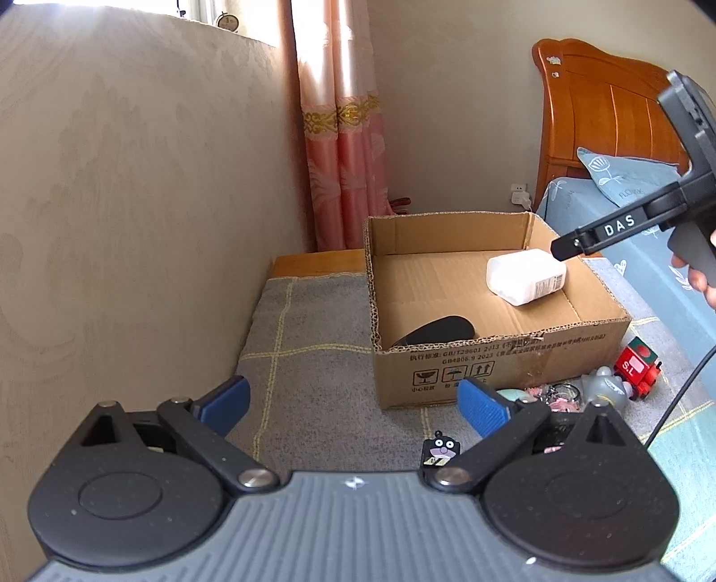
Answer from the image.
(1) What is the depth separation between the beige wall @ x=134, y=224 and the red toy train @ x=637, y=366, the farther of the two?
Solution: 5.1cm
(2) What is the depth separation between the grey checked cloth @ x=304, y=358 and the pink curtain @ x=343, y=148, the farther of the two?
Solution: 32.7cm
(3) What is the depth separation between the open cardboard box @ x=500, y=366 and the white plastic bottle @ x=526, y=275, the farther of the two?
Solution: 8.3cm
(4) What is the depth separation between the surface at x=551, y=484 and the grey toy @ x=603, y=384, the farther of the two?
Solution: 18.4cm
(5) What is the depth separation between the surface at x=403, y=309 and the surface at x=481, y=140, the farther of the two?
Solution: 88.2cm
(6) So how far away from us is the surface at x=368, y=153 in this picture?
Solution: 76.4cm
